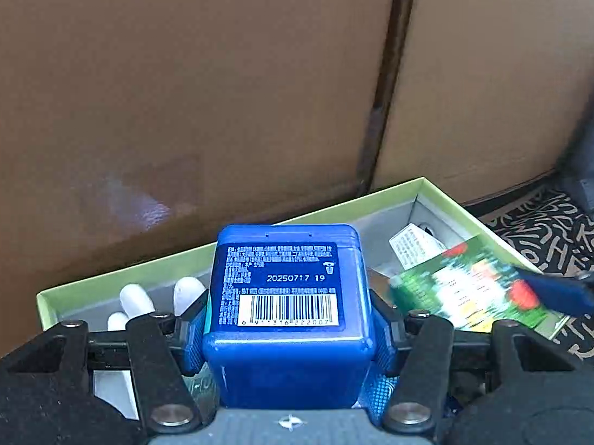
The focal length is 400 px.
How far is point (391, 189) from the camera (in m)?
0.281
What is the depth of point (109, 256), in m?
0.200
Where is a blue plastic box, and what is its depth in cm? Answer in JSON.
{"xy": [287, 339], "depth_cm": 10.4}
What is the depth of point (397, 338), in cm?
10.2
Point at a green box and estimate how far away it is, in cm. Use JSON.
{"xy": [383, 213], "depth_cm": 28.4}
